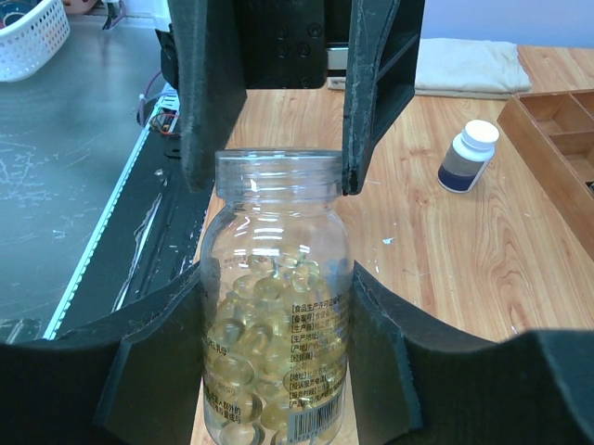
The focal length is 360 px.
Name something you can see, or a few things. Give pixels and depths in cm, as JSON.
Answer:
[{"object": "pills", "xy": [251, 315], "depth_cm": 10.2}, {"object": "white cap", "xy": [482, 133], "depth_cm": 41.9}, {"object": "bottle", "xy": [276, 278], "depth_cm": 10.1}]

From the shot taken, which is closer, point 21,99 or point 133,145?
point 133,145

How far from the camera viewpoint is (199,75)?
11.4 cm

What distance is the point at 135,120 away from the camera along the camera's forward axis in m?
0.55

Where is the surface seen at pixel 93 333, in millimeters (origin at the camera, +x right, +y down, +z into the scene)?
(-41, 23, 74)

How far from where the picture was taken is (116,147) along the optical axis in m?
0.51

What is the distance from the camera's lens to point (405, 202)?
0.47 meters

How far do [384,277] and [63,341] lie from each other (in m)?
0.37

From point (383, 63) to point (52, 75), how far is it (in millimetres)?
685

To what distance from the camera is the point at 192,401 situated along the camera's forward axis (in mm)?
112

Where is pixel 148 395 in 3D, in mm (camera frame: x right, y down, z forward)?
(-32, 38, 78)

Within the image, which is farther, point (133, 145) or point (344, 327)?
point (133, 145)

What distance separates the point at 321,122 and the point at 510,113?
0.28 meters

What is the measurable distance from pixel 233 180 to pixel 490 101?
0.63 metres

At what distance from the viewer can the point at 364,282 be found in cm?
11.3

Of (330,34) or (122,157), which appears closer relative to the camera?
(330,34)

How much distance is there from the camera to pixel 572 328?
0.37 meters

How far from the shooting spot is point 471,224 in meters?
0.45
